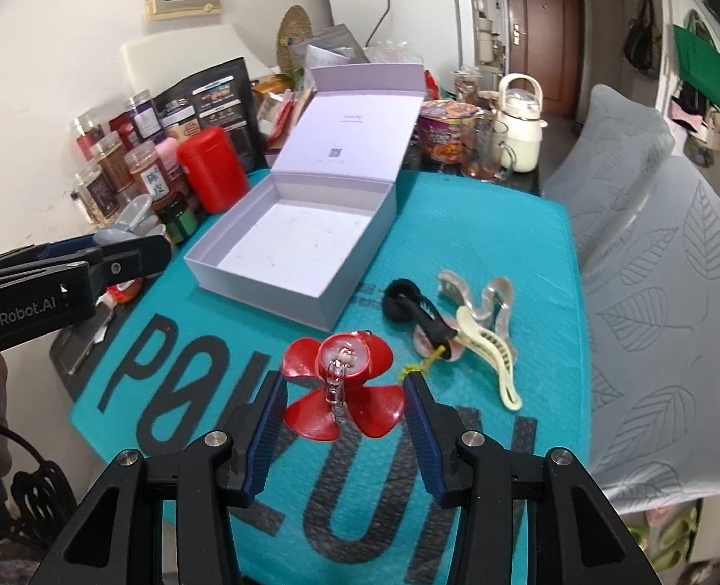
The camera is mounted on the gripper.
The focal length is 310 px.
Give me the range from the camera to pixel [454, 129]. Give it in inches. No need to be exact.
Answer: 20 in or so.
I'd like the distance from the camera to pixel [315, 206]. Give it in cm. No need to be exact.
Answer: It's 50 cm away.
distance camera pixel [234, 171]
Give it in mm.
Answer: About 514 mm from the camera.
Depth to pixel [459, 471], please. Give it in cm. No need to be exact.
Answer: Pixel [459, 471] sits about 7 cm away.
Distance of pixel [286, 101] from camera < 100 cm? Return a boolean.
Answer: True
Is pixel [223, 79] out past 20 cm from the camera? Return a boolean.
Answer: True
